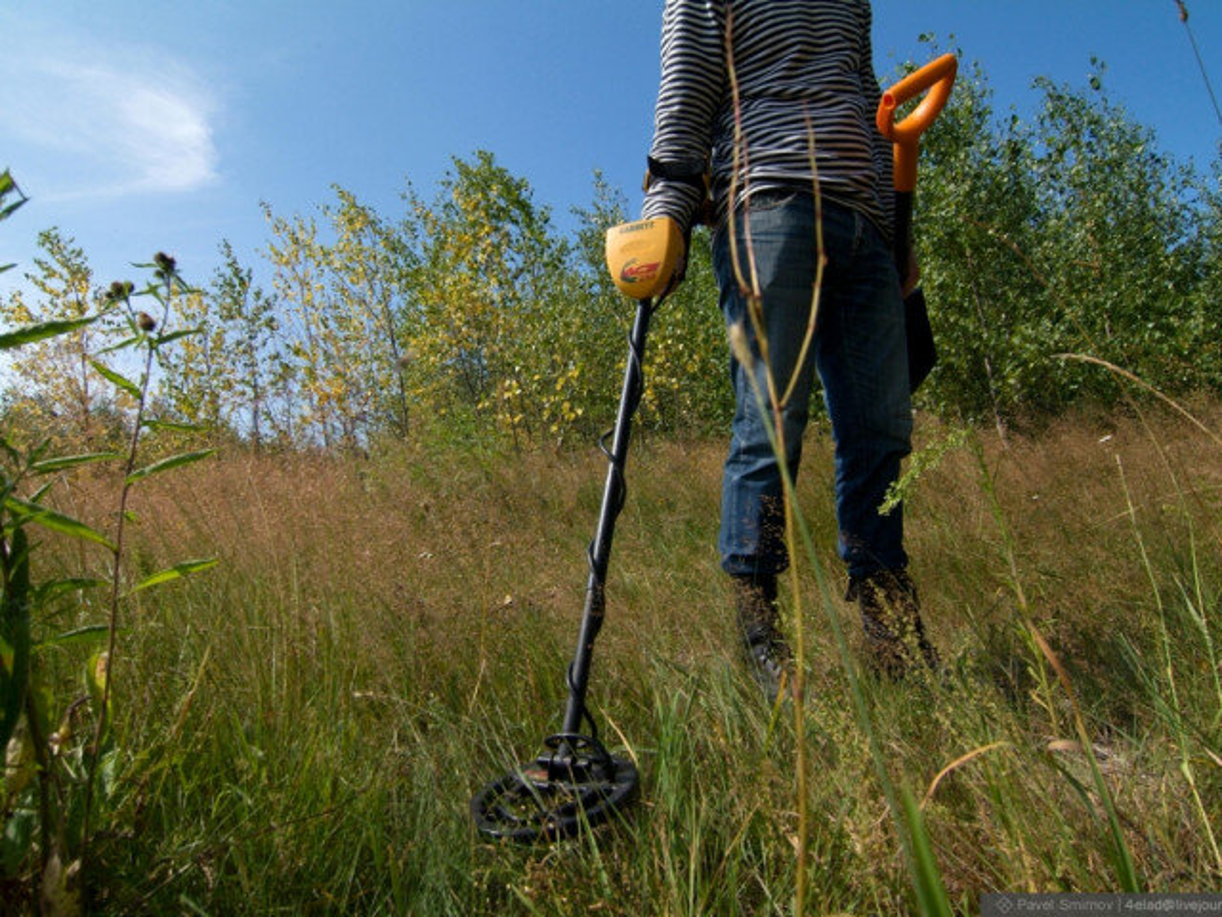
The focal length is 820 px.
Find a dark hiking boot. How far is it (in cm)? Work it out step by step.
Pixel: (762, 635)
Opposite edges: (749, 575), (776, 700)
Size in the image = sqrt((776 - 749)^2 + (700 - 575)^2) = 128 px
True size ≈ 23.1 cm
Distance = focal length * true size / size in the image = 820 * 23.1 / 128 = 148.0 cm
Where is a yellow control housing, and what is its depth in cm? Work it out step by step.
Pixel: (644, 256)
Opposite edges: (623, 293), (667, 216)
Size in the image = sqrt((667 - 623)^2 + (293 - 216)^2) = 89 px
True size ≈ 15.0 cm
Distance = focal length * true size / size in the image = 820 * 15.0 / 89 = 138.2 cm
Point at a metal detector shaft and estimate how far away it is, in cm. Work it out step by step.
Pixel: (608, 522)
Opposite edges: (569, 732), (646, 300)
Size in the image = sqrt((646 - 569)^2 + (732 - 300)^2) = 439 px
True size ≈ 69.2 cm
Distance = focal length * true size / size in the image = 820 * 69.2 / 439 = 129.3 cm
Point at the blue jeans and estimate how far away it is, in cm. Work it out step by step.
Pixel: (839, 363)
Opposite edges: (804, 191), (850, 574)
Size in the image = sqrt((850 - 804)^2 + (574 - 191)^2) = 386 px
True size ≈ 74.0 cm
Distance = focal length * true size / size in the image = 820 * 74.0 / 386 = 157.2 cm
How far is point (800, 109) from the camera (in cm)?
154.3
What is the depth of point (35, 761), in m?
0.805
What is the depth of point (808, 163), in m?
1.477
